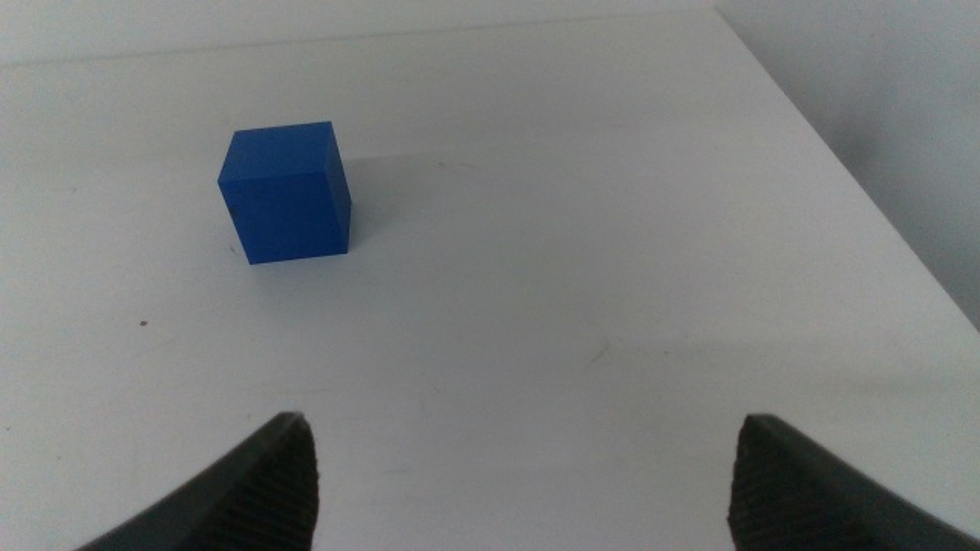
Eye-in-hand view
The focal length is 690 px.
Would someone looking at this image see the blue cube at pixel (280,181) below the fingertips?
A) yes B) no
B) no
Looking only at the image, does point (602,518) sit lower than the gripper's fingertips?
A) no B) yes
B) yes
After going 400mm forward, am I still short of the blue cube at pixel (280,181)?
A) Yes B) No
B) No
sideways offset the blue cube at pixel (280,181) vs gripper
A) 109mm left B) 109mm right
A) 109mm left
